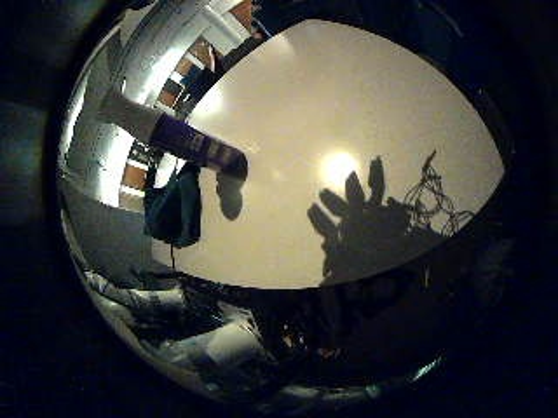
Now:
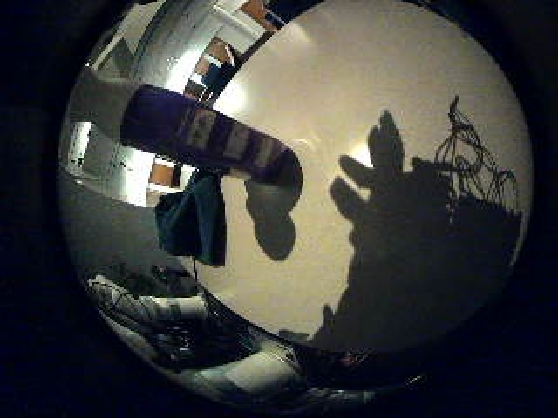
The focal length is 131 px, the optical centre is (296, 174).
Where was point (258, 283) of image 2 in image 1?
[222, 242]
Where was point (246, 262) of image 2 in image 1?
[214, 230]
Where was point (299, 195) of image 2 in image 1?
[245, 180]
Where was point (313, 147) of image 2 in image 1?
[254, 153]
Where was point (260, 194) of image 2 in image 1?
[226, 181]
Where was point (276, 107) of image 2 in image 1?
[239, 124]
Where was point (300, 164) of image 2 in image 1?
[248, 163]
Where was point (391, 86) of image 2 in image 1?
[300, 116]
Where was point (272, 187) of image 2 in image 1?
[232, 177]
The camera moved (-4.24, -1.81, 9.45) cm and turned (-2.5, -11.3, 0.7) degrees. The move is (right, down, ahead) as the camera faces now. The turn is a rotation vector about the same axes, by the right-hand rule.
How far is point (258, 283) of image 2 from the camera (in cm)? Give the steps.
In image 1: (222, 242)
Lens distortion: too large to triangulate
Estimated depth ≈ 12.4 cm
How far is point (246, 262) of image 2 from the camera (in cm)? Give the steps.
In image 1: (214, 230)
Lens distortion: too large to triangulate
Estimated depth ≈ 14.5 cm
